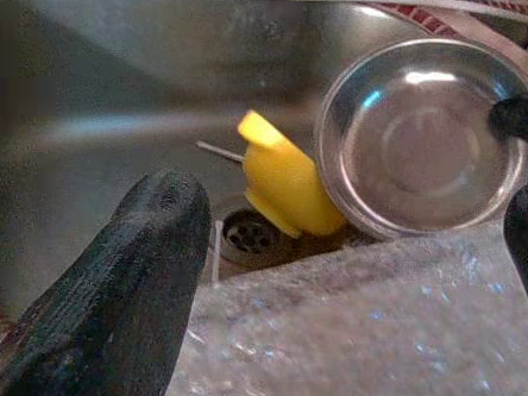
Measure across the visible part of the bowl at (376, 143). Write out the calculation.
Actual size: about 12.7 cm
Edges: (316, 153), (487, 125)
Size in pixels = sqrt((487 - 316)^2 + (153 - 125)^2) = 173 px
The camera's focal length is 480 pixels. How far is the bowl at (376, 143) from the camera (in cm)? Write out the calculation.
Depth = focal length * actual size / size in pixels = 480 * 12.7 / 173 = 35.2 cm
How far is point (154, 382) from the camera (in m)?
0.075
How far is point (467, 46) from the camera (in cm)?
34.3
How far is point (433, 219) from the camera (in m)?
0.340
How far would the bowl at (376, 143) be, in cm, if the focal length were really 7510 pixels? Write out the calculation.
Depth = focal length * actual size / size in pixels = 7510 * 12.7 / 173 = 551.3 cm
